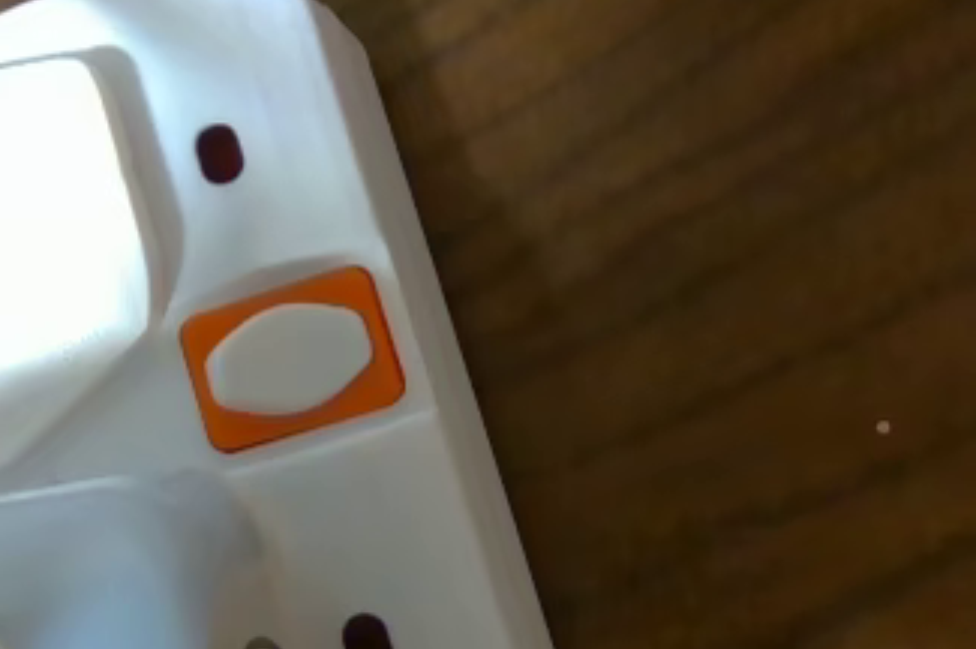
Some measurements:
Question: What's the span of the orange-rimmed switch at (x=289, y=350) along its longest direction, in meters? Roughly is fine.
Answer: 0.02

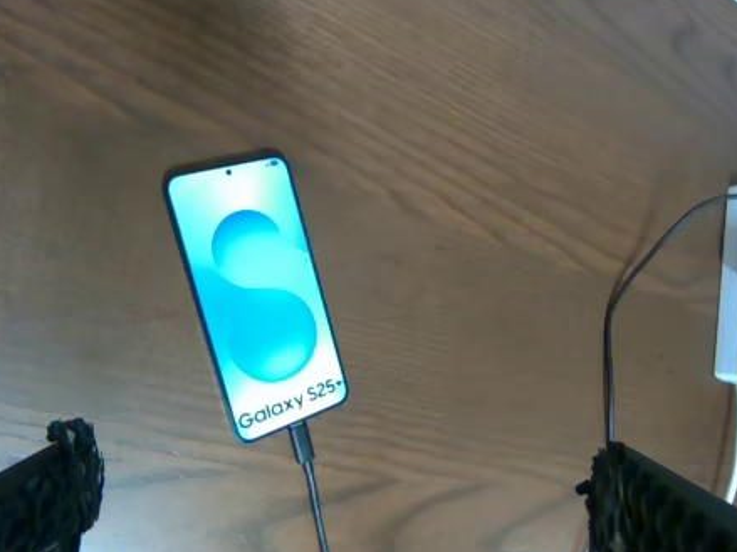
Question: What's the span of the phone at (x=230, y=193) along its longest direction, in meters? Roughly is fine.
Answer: 0.16

